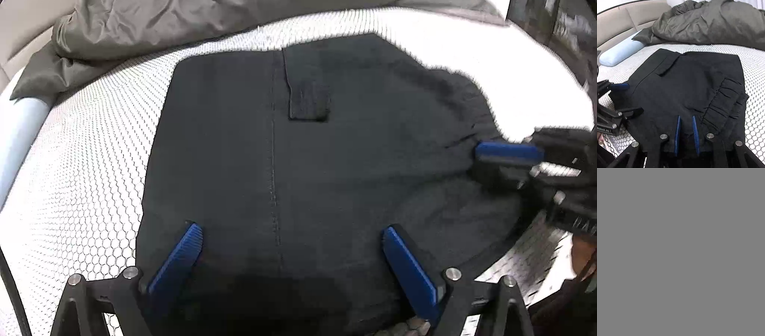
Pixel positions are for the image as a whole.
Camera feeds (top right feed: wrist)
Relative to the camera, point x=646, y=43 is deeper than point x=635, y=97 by 0.600 metres.
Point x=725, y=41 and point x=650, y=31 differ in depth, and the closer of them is point x=725, y=41.
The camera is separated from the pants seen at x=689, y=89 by 0.170 metres.
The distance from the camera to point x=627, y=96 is 0.192 metres.
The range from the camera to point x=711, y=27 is 0.399 metres.
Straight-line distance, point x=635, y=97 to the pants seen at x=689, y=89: 0.118 metres.
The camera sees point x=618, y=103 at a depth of 0.188 metres.
